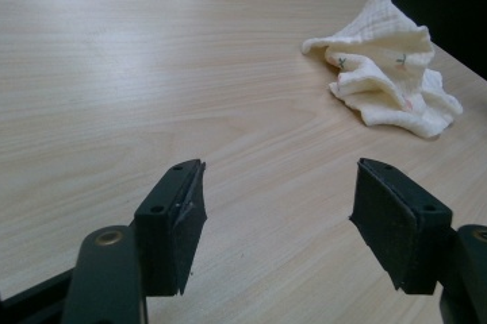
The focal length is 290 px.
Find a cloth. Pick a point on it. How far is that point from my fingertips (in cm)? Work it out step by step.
Where the fingertips would meet: pixel (276, 181), depth: about 11.4 cm
Cloth: pixel (379, 50), depth: about 30.7 cm
Ahead = object depth - fingertip depth = 30.7 - 11.4 = 19.3 cm
Right of the fingertips: about 12.4 cm
Down from the fingertips: about -12.5 cm
Distance = sqrt(ahead^2 + right^2 + down^2) = sqrt(19.3^2 + 12.4^2 + (-12.5)^2) = 26.1 cm
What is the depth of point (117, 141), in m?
0.184
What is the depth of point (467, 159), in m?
0.307
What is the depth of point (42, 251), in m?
0.134
